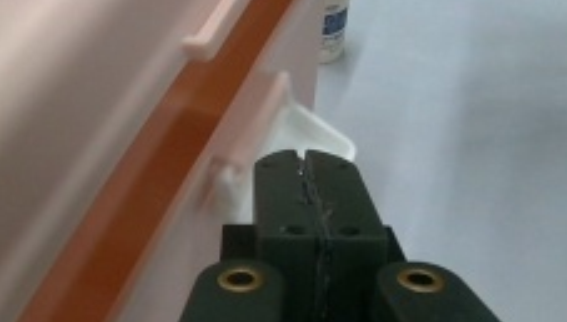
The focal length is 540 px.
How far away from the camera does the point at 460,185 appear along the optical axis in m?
0.29

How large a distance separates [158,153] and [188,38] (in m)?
0.03

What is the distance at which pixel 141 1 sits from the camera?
0.10 m

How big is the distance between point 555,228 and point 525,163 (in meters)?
0.04

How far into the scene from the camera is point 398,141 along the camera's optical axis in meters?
0.30

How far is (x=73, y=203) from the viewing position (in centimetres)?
8.8

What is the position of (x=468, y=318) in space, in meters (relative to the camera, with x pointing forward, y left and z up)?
(0.064, -0.022, -0.019)

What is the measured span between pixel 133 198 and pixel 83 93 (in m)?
0.03

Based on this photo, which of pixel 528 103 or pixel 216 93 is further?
pixel 528 103

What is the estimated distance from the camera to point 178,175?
0.12 meters

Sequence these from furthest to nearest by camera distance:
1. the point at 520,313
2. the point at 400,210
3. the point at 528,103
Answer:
the point at 528,103 → the point at 400,210 → the point at 520,313

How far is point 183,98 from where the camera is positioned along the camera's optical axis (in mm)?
125

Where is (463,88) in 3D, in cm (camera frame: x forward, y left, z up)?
(33.1, -10.7, 4.2)

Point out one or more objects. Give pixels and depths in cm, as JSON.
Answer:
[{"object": "latch", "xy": [315, 136], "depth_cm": 16.5}]

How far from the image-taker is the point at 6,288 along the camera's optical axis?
0.253 feet

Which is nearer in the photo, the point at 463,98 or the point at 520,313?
the point at 520,313

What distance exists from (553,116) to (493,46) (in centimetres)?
6.4

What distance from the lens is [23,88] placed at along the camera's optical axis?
8.1 centimetres
